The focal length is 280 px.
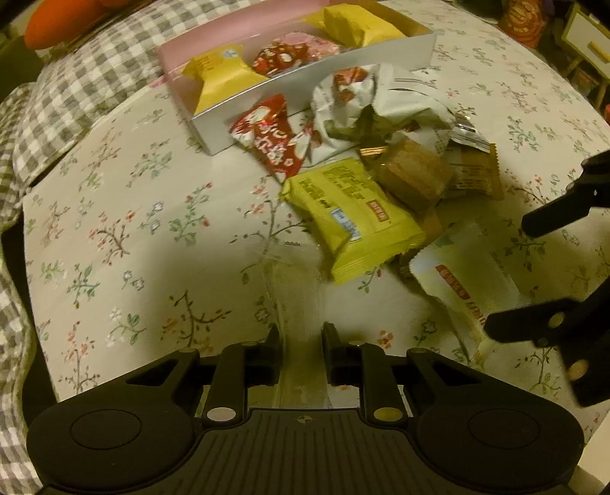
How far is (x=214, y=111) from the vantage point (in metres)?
0.184

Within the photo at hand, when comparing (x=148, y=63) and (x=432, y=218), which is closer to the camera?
(x=432, y=218)

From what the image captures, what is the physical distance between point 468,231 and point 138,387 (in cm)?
18.7

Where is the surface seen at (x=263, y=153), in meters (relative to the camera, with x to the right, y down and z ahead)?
(-0.031, -0.080, 0.195)

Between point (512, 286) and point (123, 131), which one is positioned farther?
point (123, 131)

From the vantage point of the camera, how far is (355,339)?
0.553 feet

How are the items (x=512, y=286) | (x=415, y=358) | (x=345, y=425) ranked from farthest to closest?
1. (x=512, y=286)
2. (x=415, y=358)
3. (x=345, y=425)

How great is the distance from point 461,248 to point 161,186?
235 millimetres

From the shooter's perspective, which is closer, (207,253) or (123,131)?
(207,253)

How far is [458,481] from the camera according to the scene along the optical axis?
35mm

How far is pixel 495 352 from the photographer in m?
0.154

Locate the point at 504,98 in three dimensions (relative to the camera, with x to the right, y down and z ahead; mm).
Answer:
(224, -186, 223)

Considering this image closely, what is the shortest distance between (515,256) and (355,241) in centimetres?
12.9

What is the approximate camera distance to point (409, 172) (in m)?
0.163

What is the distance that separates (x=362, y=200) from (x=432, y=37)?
21.8 cm

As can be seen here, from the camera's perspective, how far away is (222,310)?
18.0 cm

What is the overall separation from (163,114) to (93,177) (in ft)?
0.331

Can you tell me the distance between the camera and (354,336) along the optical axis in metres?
0.169

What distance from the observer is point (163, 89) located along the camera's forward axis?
10.46 inches

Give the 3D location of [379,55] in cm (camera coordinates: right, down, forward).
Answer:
(6.7, -19.0, 20.3)

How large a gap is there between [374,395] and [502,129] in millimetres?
278

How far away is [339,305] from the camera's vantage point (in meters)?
0.175

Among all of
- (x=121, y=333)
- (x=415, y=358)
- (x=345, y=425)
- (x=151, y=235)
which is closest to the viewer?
(x=345, y=425)
